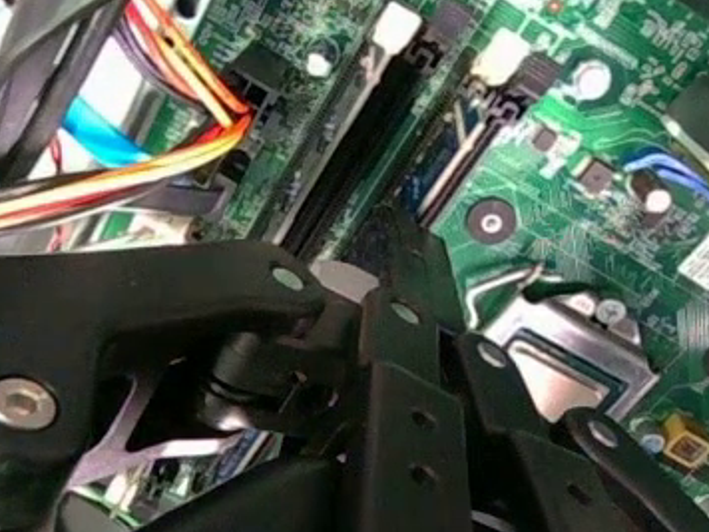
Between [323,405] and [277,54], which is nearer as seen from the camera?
[323,405]

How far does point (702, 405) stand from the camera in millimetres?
213

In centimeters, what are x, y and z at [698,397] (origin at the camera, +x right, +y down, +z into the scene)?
(9.3, 3.6, 21.2)

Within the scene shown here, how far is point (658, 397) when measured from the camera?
0.212 meters

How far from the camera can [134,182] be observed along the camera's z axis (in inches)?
5.65

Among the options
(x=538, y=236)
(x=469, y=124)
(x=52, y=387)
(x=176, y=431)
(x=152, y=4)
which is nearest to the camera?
(x=52, y=387)

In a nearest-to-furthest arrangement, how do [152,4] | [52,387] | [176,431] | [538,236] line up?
1. [52,387]
2. [176,431]
3. [152,4]
4. [538,236]

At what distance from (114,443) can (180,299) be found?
0.79 inches

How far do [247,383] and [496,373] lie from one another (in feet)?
0.139

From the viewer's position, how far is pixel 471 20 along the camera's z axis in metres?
0.153

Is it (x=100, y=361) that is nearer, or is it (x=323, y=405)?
(x=100, y=361)

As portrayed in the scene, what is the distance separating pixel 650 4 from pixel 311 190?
8.1 cm

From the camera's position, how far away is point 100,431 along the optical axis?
97 mm

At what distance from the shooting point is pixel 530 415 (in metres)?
0.120

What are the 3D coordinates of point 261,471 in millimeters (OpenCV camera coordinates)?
(-10, 23, 86)

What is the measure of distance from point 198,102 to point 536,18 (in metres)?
0.074

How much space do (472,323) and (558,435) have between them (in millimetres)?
82

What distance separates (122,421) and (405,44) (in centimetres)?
9.4

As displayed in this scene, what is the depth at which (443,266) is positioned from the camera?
0.521ft

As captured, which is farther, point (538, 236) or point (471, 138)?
point (538, 236)

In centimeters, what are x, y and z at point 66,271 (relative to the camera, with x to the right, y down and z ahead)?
(-3.5, 0.1, 9.5)

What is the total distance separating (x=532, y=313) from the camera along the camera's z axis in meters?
0.196

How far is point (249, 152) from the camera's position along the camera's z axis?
18.2 cm
